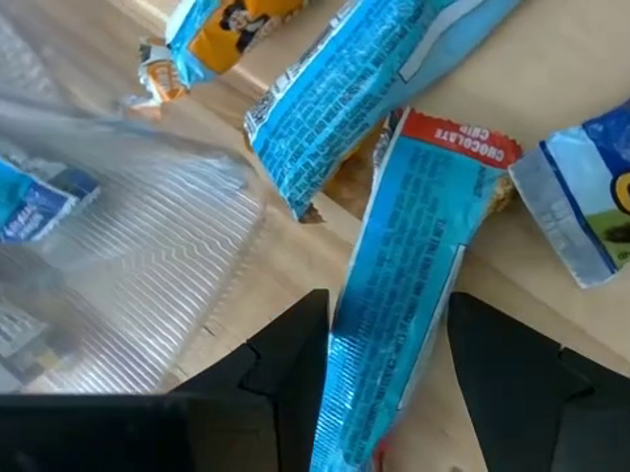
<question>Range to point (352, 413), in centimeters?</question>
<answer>Roughly 10.8 centimeters.</answer>
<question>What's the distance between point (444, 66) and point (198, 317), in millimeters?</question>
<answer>Roughly 121 millimeters.</answer>
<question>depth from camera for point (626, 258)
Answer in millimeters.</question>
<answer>Roughly 101 millimeters.</answer>
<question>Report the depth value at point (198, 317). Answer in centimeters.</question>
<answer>Roughly 16.4 centimeters.</answer>
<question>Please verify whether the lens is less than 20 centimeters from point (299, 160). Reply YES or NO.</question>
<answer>YES.</answer>
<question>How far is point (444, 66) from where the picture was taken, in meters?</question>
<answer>Roughly 0.116 meters.</answer>
